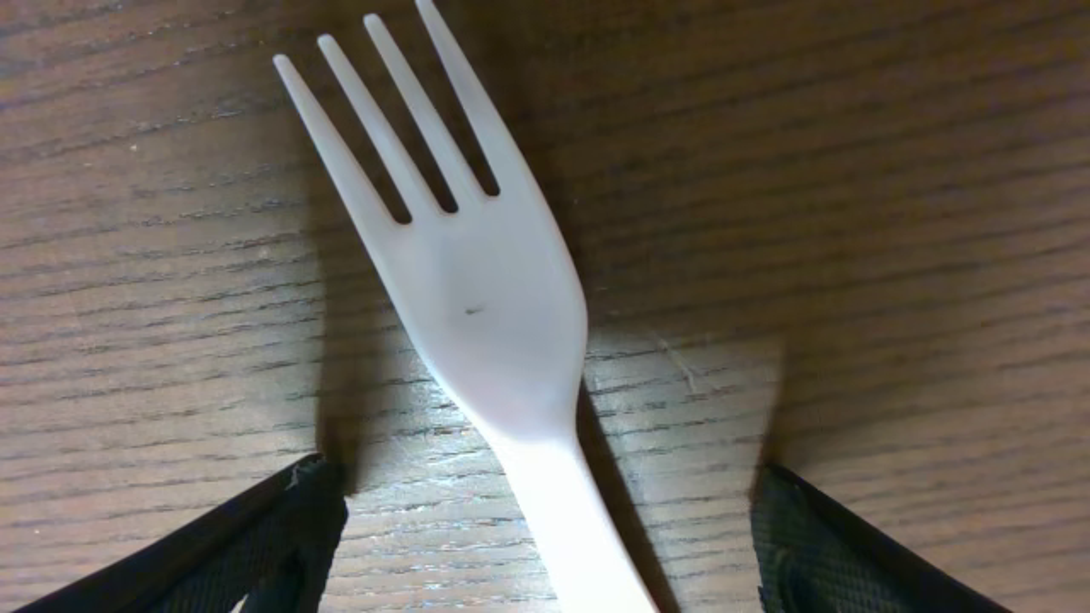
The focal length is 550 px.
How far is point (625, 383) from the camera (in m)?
0.086
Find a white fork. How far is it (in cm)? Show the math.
Location: (474, 269)
Edges: (421, 355), (576, 278)
Span in the image = √((576 − 421)² + (355 − 278)²) = 173 px
Actual span ≈ 2.6 cm
Distance = focal length × actual span / span in the image = 550 × 2.6 / 173 = 8.3 cm
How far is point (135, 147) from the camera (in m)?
0.073
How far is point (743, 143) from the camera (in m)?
0.070
